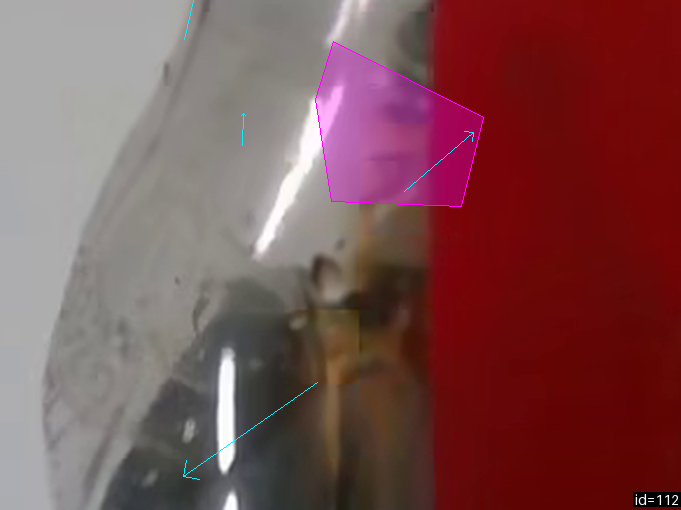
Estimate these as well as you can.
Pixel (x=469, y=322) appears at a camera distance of 12.0 cm.
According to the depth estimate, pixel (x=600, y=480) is 7.3 cm from the camera.
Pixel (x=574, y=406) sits 9.2 cm from the camera.
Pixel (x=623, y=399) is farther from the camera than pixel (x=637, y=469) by 2.1 cm.
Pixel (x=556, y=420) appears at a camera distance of 8.7 cm.
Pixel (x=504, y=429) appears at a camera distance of 8.2 cm.
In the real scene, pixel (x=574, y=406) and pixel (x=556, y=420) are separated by 0.6 cm, point to point.
